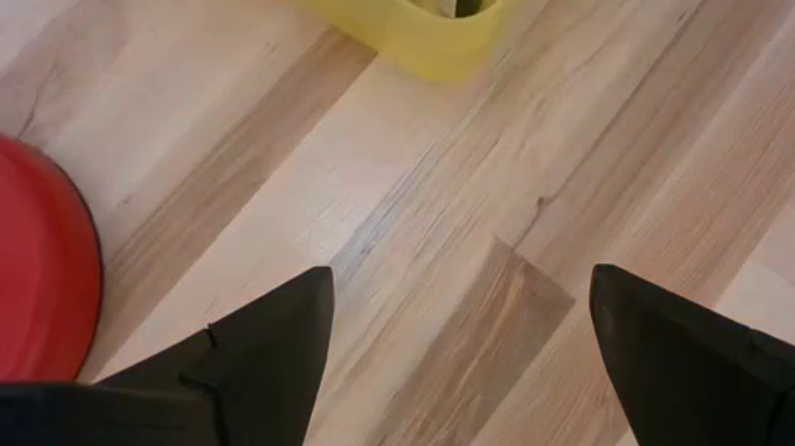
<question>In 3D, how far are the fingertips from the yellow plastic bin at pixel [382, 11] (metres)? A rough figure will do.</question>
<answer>Approximately 0.11 m</answer>
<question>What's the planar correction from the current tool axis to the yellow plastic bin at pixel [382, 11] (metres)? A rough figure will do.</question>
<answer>Left: 0.02 m; up: 0.06 m</answer>
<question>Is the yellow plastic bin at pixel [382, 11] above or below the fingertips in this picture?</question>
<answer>Above</answer>
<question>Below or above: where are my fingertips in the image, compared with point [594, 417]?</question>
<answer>Above</answer>
